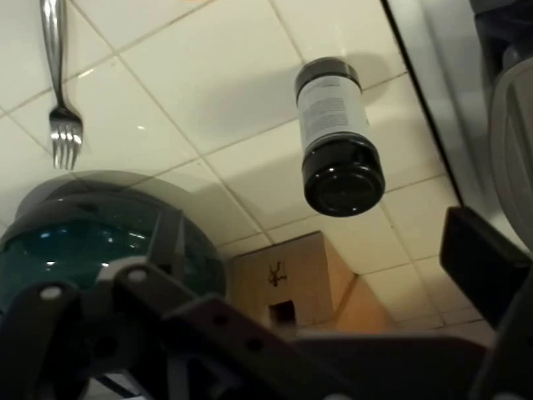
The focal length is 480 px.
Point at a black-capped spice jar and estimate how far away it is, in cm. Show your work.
Position in the image: (341, 167)
Opposite edges: (302, 145), (369, 129)
Span in pixels = sqrt((369 - 302)^2 + (145 - 129)^2) = 69 px
True span: about 3.9 cm
Depth = focal length * true span / span in pixels = 480 * 3.9 / 69 = 27.1 cm
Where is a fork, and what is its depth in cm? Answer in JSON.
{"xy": [65, 121], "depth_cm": 37.6}
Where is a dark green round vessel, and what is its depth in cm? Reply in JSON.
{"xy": [82, 230], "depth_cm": 38.9}
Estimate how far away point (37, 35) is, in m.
0.334
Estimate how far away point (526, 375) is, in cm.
7.5
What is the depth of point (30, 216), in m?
0.408
